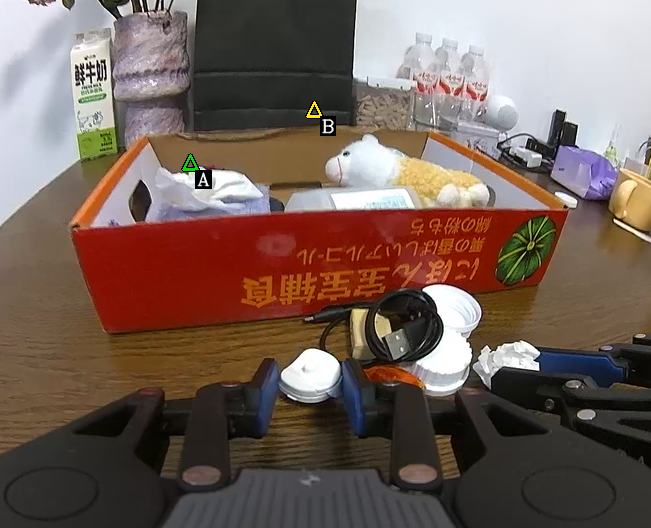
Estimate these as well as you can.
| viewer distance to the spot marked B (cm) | 56.9 |
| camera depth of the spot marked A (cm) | 36.8 |
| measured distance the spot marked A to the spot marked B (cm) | 27.8 |
